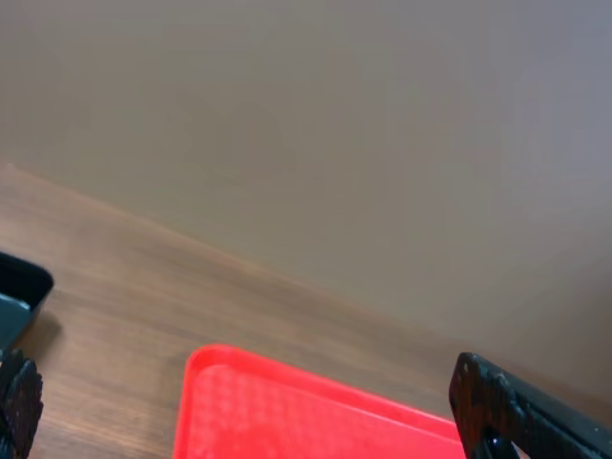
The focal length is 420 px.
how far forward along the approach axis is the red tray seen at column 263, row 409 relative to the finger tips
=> 19.6 cm
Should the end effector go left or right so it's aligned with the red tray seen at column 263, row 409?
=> right
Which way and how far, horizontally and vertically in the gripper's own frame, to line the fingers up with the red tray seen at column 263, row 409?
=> 1.6 cm to the right, then 24.1 cm down
